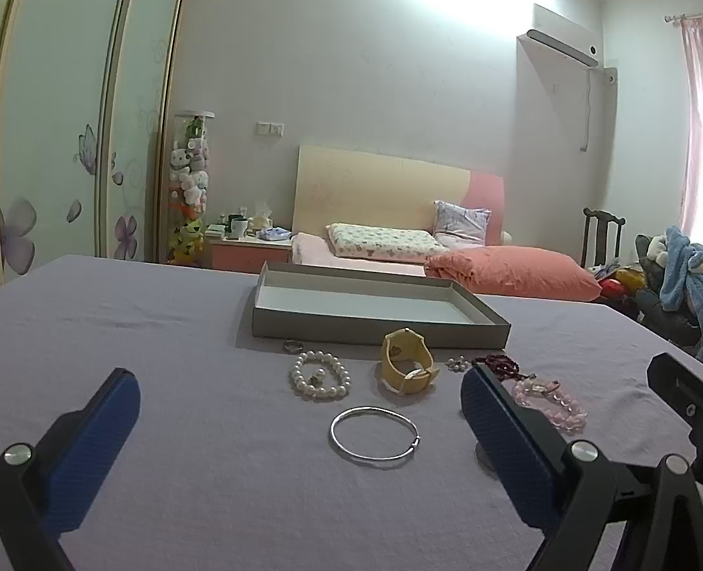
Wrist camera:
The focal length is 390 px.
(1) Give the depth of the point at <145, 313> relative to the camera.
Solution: about 0.43 meters
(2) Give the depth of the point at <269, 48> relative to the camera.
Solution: about 2.10 meters
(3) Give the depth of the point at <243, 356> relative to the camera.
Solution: about 0.38 meters
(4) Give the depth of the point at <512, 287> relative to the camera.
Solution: about 1.44 meters
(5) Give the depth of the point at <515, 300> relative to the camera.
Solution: about 0.71 meters
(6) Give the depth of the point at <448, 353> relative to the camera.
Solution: about 0.46 meters
